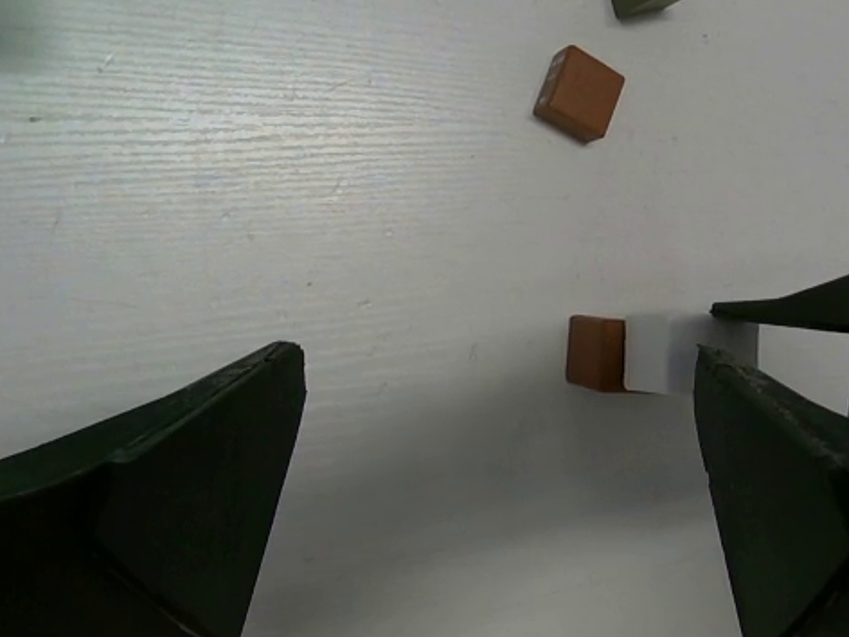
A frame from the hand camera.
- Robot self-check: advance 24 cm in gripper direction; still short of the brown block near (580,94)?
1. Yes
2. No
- 2. No
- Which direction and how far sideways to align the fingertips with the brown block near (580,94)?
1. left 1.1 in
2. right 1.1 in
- 2. right 1.1 in
